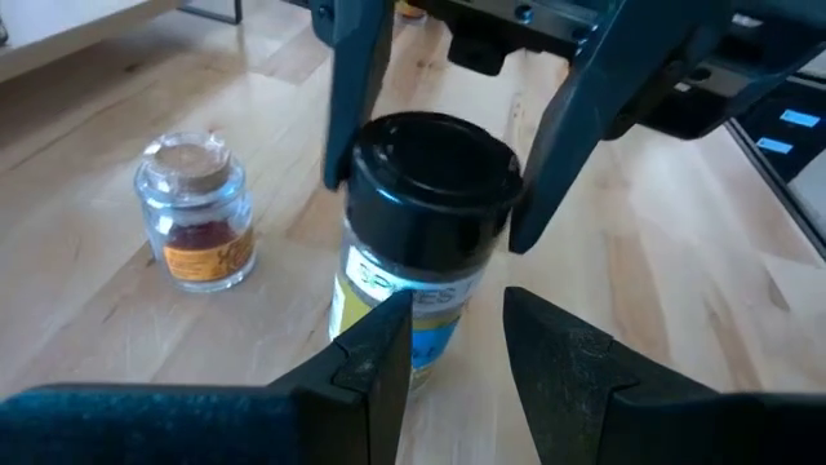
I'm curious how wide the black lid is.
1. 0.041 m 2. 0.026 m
1
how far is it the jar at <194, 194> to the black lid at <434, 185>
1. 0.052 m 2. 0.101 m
2
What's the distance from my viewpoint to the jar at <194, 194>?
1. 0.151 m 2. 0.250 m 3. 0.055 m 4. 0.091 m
1
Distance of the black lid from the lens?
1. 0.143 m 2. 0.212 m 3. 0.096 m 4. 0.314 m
3
